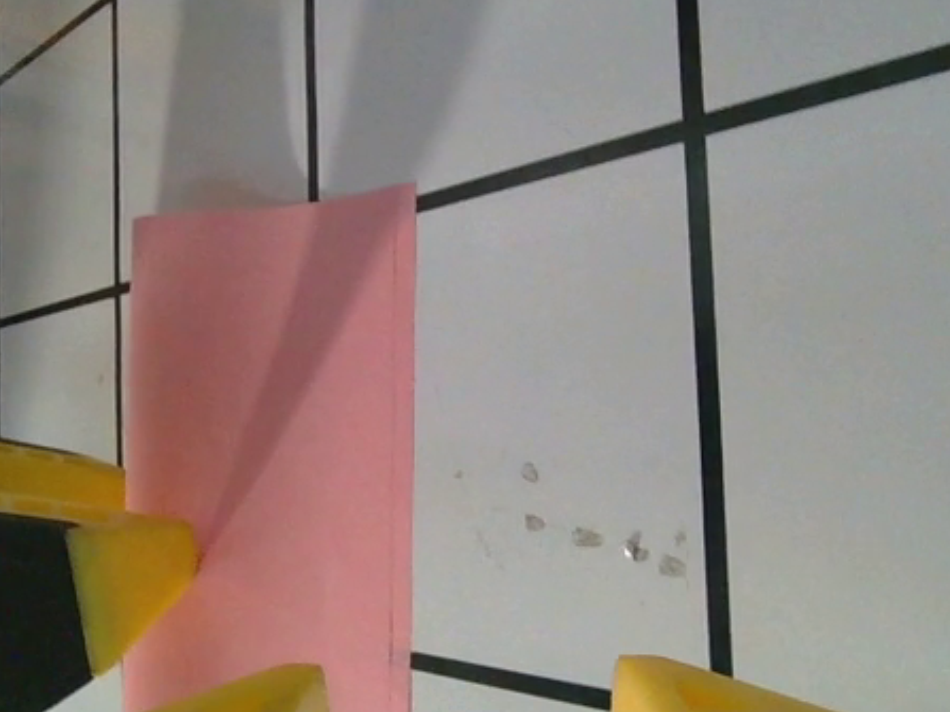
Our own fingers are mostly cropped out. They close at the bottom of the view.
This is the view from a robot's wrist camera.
Taken left-right from the claw, the paper seen at (x=268, y=430) is located forty-nine millimetres to the left.
To be level with the paper seen at (x=268, y=430), the gripper must still advance one hundred twenty-four millimetres.
